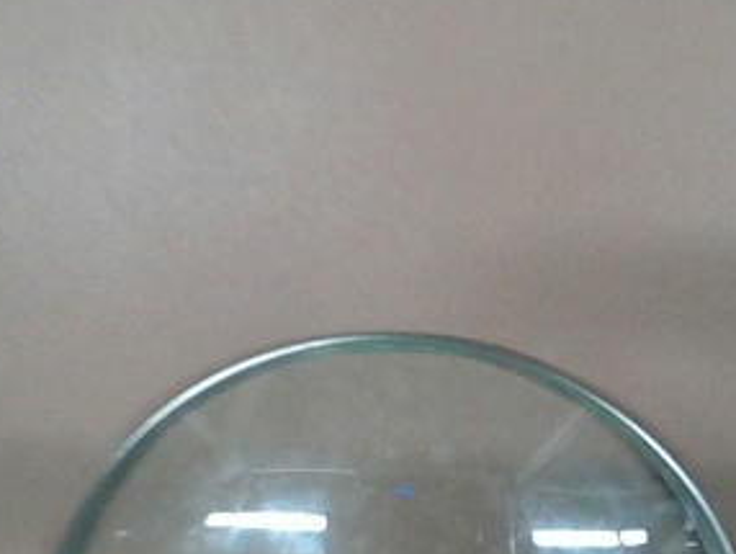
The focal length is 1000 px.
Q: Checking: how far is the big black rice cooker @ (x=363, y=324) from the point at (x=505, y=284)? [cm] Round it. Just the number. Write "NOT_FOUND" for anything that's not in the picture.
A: NOT_FOUND
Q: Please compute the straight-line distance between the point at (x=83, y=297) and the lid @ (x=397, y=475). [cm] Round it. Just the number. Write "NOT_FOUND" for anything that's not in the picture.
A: 12
